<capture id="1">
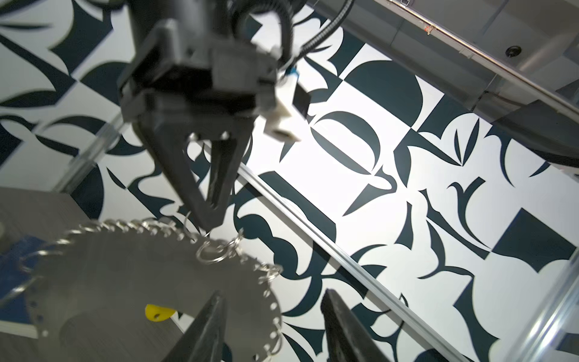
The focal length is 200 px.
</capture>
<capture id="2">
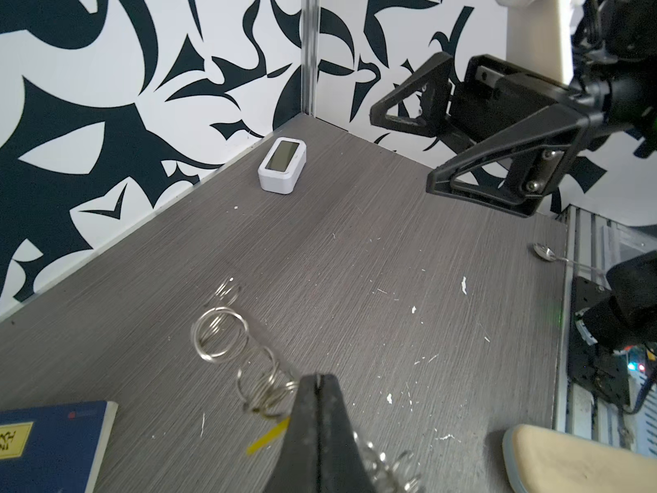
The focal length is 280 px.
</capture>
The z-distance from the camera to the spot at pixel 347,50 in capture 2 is 0.706 metres.
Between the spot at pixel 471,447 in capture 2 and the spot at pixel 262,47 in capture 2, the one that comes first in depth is the spot at pixel 471,447 in capture 2.
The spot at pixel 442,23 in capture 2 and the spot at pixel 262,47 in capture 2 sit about 0.396 metres from each other.
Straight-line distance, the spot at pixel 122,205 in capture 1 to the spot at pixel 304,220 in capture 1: 0.565 metres.
